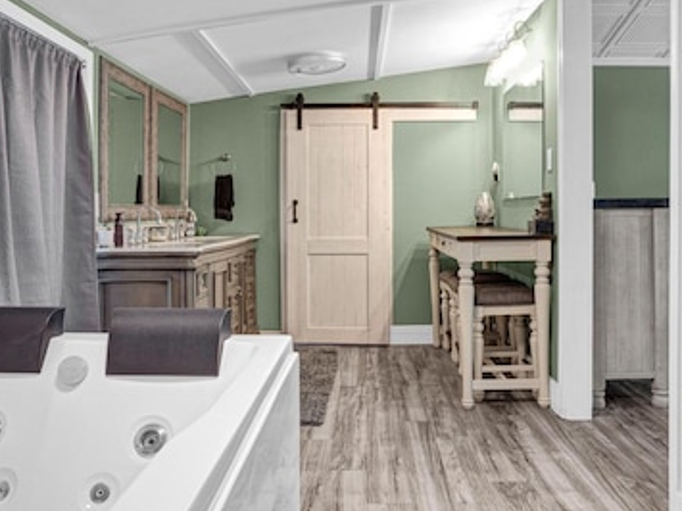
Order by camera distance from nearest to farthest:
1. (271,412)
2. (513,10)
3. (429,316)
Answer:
1. (271,412)
2. (513,10)
3. (429,316)

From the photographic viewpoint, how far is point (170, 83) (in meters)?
4.71

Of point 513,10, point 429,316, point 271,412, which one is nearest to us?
point 271,412

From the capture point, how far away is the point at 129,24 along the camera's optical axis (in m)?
3.29

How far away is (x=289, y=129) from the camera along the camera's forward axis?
5442mm

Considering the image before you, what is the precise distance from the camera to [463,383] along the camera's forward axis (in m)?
3.55

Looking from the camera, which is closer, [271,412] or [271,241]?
[271,412]

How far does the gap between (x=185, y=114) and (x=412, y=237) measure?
1959 millimetres

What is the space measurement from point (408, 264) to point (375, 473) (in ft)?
9.58

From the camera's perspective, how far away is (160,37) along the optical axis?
3584mm

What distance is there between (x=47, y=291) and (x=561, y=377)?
2353 millimetres

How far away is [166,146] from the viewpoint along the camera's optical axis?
16.1 ft

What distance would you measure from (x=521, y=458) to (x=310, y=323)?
284cm

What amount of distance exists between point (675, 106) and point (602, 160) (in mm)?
3046

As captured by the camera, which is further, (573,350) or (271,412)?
(573,350)

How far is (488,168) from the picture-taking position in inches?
211

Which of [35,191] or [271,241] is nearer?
[35,191]

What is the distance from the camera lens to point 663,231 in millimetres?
3439

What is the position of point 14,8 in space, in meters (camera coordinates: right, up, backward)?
(-1.24, 0.94, -2.72)

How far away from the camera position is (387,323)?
5.41m

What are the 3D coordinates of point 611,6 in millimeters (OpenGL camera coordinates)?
(1557, 1428, -4090)

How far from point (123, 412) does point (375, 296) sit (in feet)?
12.5

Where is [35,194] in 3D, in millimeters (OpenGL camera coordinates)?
(-1201, 237, -2797)
